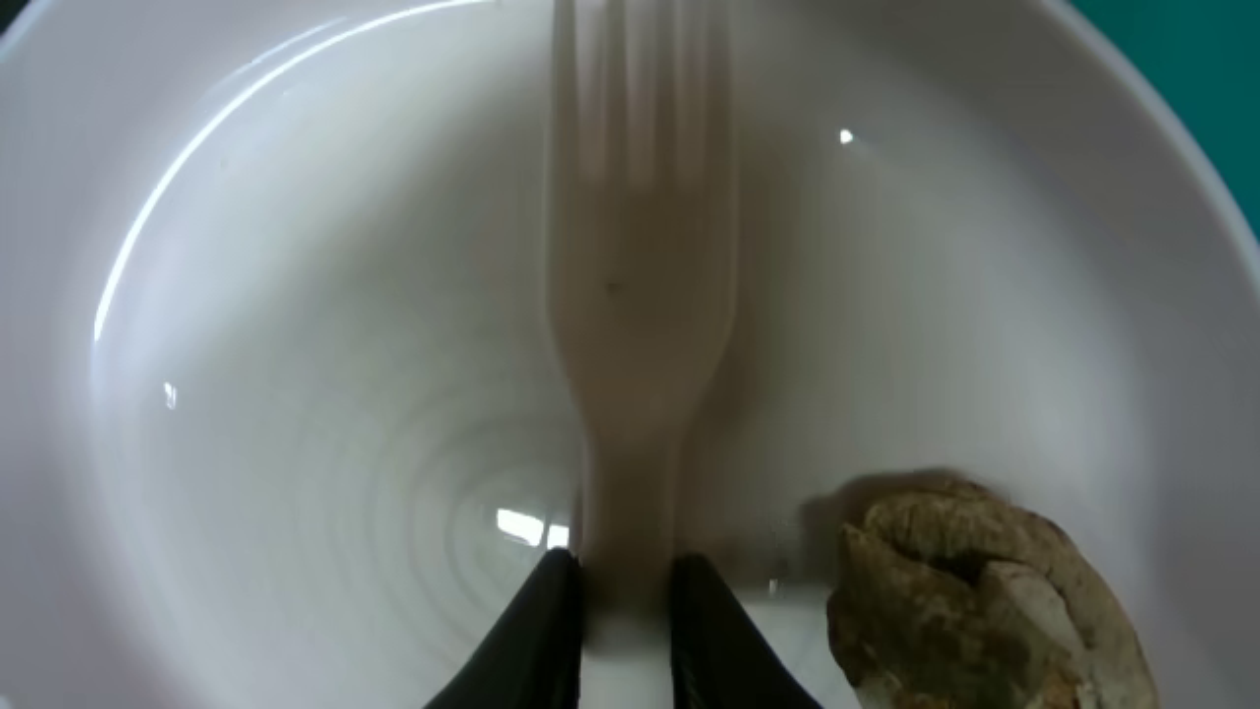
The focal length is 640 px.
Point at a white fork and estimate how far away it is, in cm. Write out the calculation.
Pixel: (640, 239)
Edge pixels: (548, 311), (733, 311)
Size in the image = 733 − 548 = 185 px
Physical size ≈ 2.6 cm
Depth = focal length × physical size ÷ size in the image = 640 × 2.6 ÷ 185 = 9.0 cm
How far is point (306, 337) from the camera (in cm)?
10.0
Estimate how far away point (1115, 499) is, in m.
0.080
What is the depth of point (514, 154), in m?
0.086
